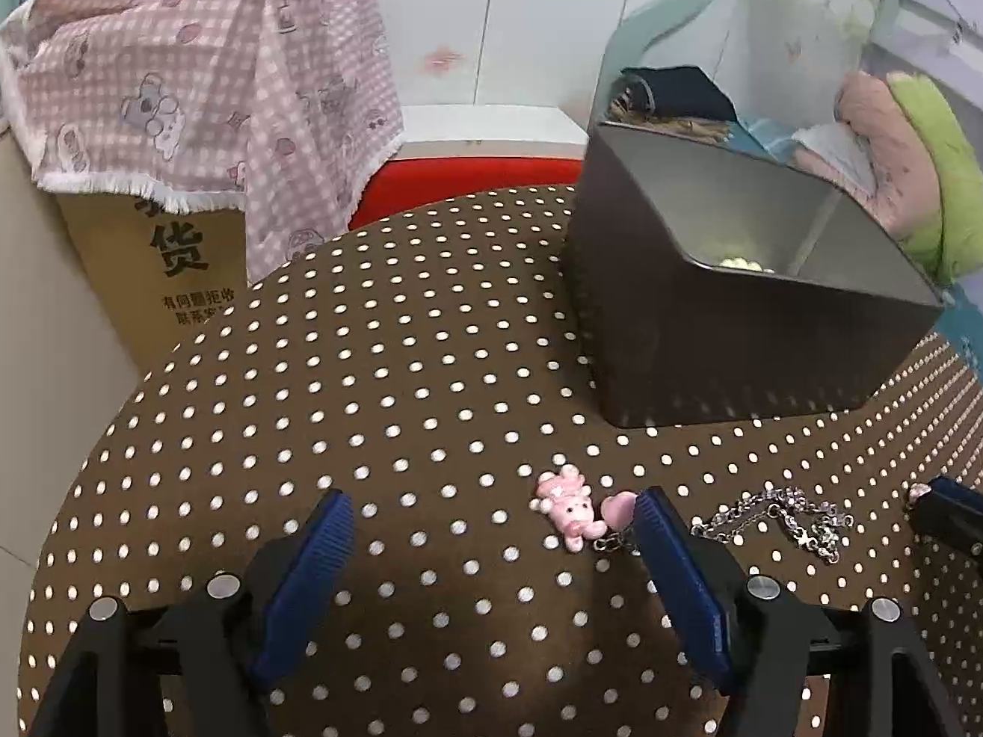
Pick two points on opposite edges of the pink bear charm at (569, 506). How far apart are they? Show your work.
Real size ≈ 2.7 cm
Edges: (536, 491), (620, 530)
Apparent size = √((620 - 536)² + (530 - 491)²) = 93 px
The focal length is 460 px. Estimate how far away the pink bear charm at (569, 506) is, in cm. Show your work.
Distance = focal length × real size / apparent size = 460 × 2.7 / 93 = 13.4 cm
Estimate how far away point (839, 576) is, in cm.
12.1
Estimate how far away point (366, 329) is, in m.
0.168
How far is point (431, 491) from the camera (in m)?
0.131
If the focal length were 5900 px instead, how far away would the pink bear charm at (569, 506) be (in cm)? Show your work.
Distance = focal length × real size / apparent size = 5900 × 2.7 / 93 = 171.3 cm
